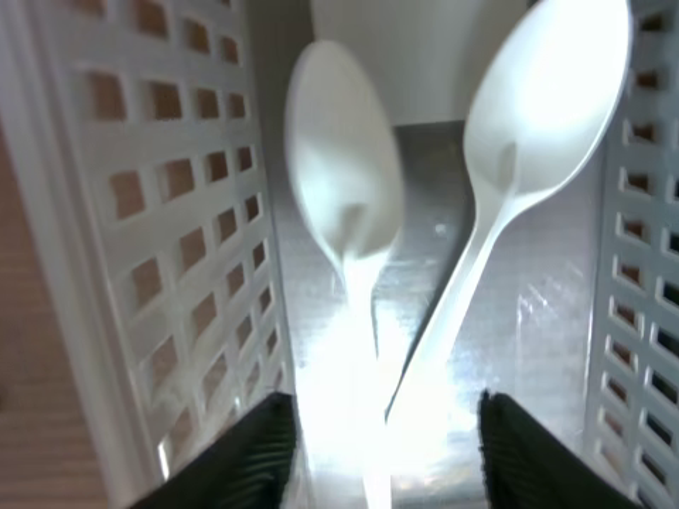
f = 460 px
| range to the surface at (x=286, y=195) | 0.144 m |
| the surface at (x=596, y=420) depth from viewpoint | 0.154 m |
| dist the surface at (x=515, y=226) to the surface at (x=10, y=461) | 0.198 m |
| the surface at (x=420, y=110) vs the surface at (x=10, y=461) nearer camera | the surface at (x=420, y=110) |
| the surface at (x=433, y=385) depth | 0.160 m |
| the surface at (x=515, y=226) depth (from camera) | 0.143 m |
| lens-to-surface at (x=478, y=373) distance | 0.159 m |
